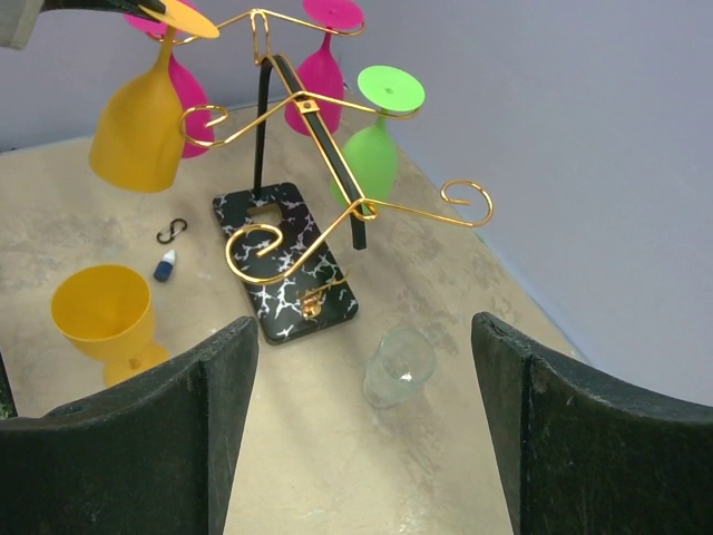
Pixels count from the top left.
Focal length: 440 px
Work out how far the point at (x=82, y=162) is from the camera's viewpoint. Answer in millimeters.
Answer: ~688 mm.
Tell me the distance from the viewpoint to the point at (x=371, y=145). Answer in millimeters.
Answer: ~524 mm.
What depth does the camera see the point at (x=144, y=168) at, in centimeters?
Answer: ~42.8 cm.
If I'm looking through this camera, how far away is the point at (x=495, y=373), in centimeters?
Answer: ~12.3 cm.
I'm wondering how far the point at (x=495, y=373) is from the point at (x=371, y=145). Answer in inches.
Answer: ~17.4 in.
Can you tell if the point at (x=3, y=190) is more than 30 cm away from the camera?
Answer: Yep.
